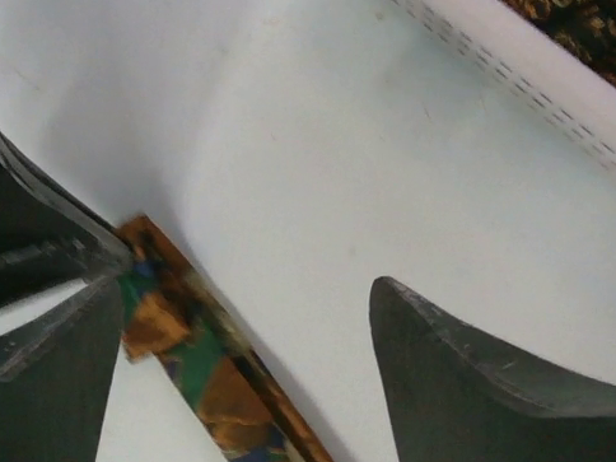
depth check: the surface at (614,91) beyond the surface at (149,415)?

No.

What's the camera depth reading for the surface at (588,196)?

Approx. 286 mm.

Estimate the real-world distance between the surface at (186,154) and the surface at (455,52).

Approx. 151 mm.

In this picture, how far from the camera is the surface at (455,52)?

Approx. 295 mm.

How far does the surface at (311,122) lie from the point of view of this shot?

Approx. 292 mm.

